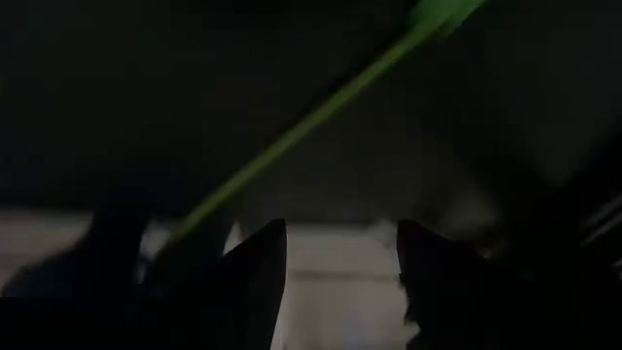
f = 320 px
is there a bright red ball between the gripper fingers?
No
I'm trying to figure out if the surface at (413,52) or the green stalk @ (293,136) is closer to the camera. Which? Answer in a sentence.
The surface at (413,52) is nearer the lens.
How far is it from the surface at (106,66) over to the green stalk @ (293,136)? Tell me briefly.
Close to 3.3 inches.
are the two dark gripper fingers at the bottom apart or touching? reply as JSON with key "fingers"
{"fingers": "apart"}
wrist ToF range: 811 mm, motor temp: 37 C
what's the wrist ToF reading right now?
The wrist ToF reads 811 mm.
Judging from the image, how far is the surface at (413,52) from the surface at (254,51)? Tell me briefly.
2.4 inches or so.
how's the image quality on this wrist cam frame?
Very dark and blurry
